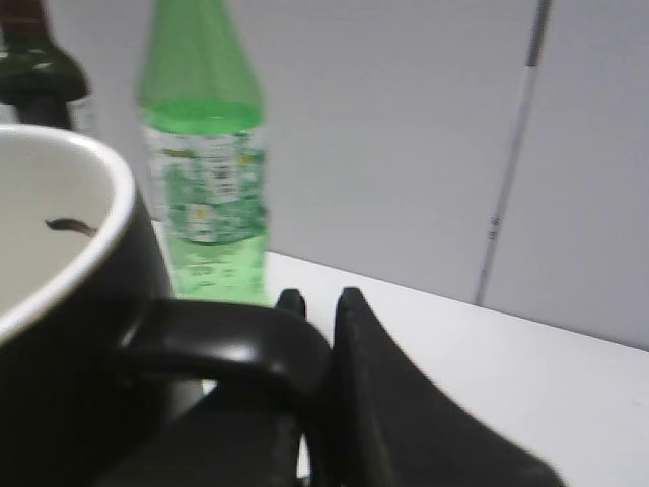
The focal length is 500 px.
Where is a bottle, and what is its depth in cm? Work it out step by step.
Location: (199, 100)
Edges: (150, 155), (263, 149)
Apparent size = sqrt((263 - 150)^2 + (155 - 149)^2) = 113 px
Real size: about 5.2 cm
Distance from the camera = focal length * real size / apparent size = 500 * 5.2 / 113 = 23.0 cm
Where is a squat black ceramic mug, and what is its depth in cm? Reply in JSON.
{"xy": [91, 322], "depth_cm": 7.9}
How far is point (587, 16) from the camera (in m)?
0.269
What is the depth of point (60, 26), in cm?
39.8
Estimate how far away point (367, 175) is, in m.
0.356
